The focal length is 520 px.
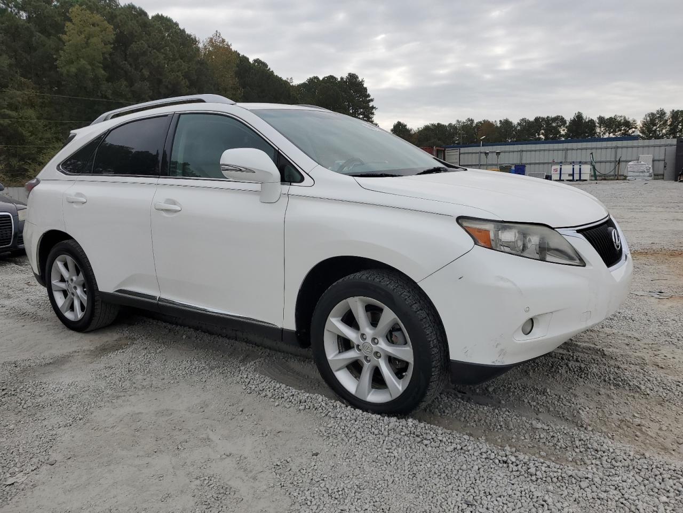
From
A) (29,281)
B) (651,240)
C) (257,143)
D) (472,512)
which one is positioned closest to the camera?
(472,512)

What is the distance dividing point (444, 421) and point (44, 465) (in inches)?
77.7

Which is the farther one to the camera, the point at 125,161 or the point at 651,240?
the point at 651,240

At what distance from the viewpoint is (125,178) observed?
381cm

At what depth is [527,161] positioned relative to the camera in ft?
181

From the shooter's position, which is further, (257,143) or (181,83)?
(181,83)

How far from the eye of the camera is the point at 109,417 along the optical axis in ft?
9.38

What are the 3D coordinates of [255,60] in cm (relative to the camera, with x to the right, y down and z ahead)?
(-1300, -2950, 7781)

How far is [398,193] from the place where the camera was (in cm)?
259

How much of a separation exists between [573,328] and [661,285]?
394 centimetres

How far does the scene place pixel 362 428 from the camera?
264 cm

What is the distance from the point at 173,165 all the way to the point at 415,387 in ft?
7.31

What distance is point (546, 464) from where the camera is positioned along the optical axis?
90.8 inches

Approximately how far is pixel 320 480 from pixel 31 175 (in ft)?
145

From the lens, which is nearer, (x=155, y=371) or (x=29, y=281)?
(x=155, y=371)

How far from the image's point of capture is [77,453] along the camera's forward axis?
2512mm

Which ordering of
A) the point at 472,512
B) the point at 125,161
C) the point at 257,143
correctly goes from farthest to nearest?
the point at 125,161 > the point at 257,143 > the point at 472,512

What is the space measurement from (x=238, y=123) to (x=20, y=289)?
4.38m

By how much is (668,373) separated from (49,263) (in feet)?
15.6

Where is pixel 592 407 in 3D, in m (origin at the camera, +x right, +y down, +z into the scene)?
(1.38, 0.83, 2.85)

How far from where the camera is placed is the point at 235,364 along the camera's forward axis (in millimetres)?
3576

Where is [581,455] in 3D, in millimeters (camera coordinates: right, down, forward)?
(1113, 920, 2389)

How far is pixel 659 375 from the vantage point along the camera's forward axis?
3223 millimetres
